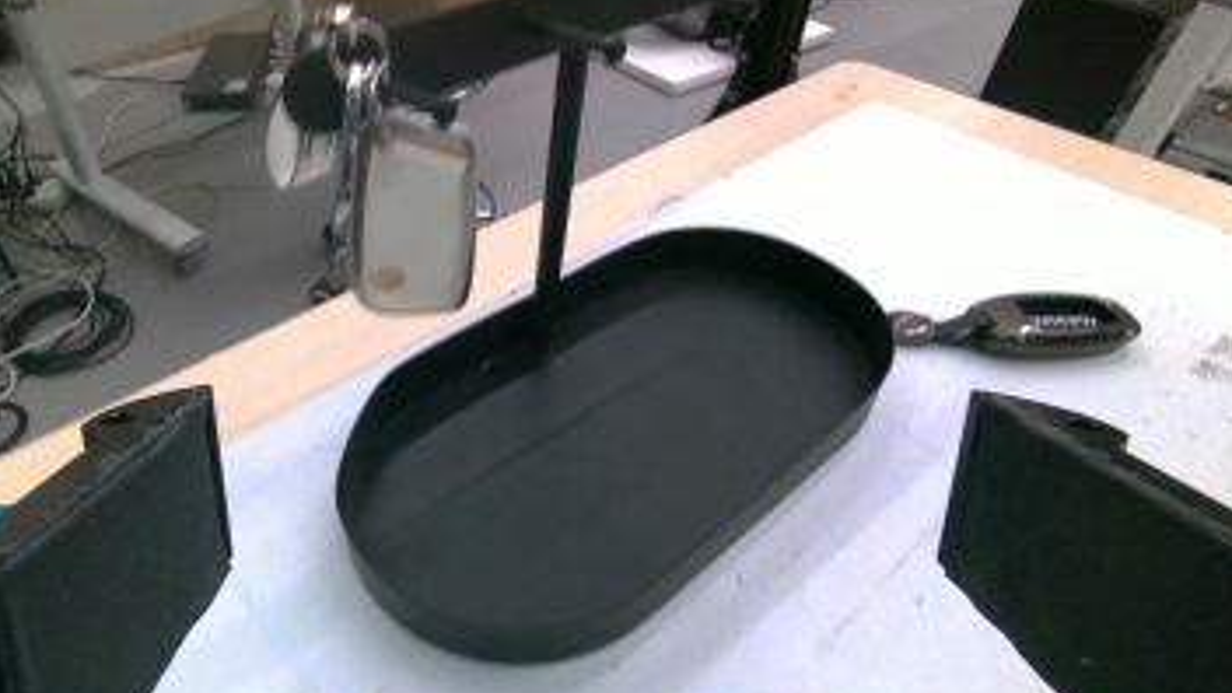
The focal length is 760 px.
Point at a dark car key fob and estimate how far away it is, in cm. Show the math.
Pixel: (1030, 327)
Edge pixels: (890, 325), (1135, 325)
Size in pixels = 1135 - 890 = 245 px
Physical size ~ 12.7 cm
Distance = focal length * physical size / size in pixels = 760 * 12.7 / 245 = 39.4 cm
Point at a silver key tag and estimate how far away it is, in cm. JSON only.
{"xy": [411, 215], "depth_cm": 24.2}
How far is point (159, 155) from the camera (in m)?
1.807
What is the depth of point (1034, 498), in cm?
8.3
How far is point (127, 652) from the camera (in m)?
0.072
